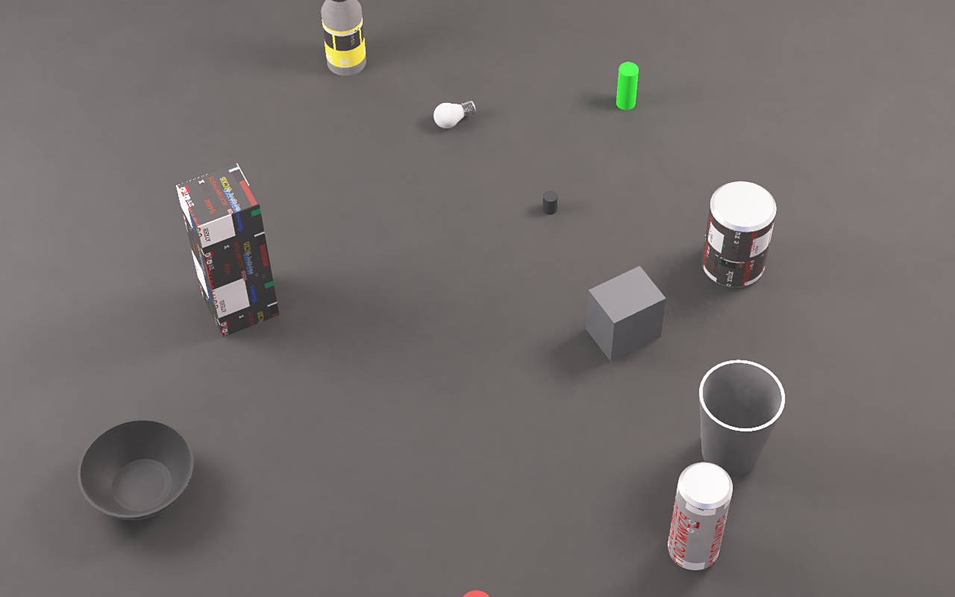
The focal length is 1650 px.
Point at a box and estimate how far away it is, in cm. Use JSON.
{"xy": [229, 248], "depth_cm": 177.9}
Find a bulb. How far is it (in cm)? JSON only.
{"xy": [452, 113], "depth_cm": 205.6}
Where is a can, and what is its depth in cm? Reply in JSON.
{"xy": [738, 233], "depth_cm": 184.1}
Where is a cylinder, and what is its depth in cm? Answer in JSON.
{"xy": [627, 86], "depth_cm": 206.0}
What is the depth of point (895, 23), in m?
2.183
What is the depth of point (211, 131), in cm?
208.0
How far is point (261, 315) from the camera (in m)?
1.891
